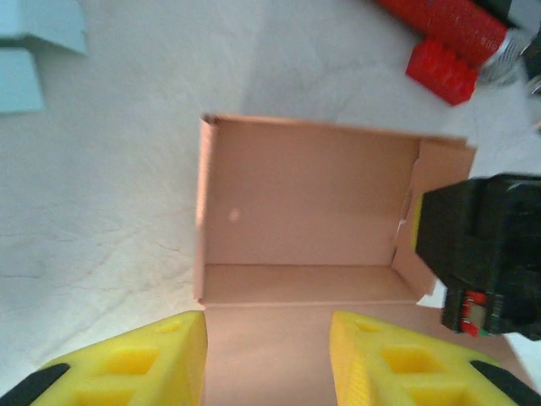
Input: Which direction, right or left, gets the red toy brick seen at (434, 65) over to the box seen at (307, 205)?
Output: Left.
Input: With respect to the picture, does the red toy brick seen at (434, 65) head down or up to reach the box seen at (307, 205)?
Output: Down.
